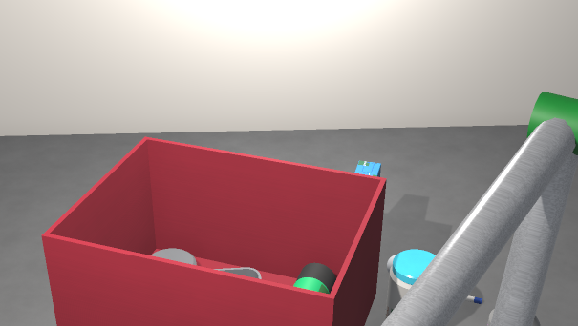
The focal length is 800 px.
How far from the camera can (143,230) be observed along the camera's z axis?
133.6cm

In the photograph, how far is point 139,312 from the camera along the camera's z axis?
106.1 cm

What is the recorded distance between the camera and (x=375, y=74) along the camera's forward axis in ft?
5.78

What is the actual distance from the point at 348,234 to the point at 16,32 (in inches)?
33.74

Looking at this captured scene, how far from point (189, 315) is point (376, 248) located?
1.084 ft

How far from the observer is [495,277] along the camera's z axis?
4.417 ft

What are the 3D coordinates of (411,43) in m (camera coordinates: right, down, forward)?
(0.264, -0.259, 1.732)

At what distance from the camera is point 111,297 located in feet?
3.49

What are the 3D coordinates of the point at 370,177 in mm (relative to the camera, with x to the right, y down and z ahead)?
(121, 22, 1196)

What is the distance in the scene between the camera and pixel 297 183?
1240 mm

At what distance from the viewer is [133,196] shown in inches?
50.30

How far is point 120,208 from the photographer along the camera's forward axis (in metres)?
1.24

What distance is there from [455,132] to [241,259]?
695 millimetres

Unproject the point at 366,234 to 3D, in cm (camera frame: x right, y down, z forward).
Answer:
(10.7, 9.8, 109.9)

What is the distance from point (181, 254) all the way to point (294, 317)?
394 millimetres

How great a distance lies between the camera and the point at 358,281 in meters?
1.10
